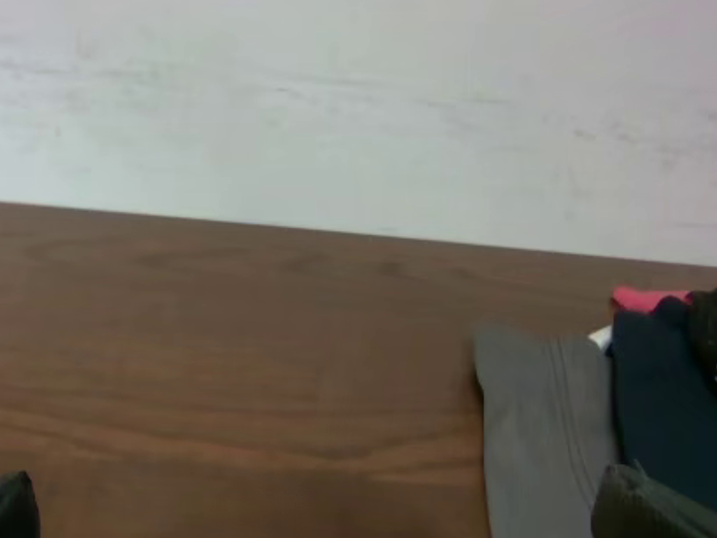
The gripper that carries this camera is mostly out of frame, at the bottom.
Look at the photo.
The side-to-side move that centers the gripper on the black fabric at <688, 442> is 210 millimetres right.
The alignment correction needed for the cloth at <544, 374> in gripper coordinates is 157 millimetres right and 129 millimetres down.
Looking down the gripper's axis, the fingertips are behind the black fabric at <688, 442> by 185 millimetres.
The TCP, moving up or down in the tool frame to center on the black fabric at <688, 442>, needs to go 127 millimetres down.
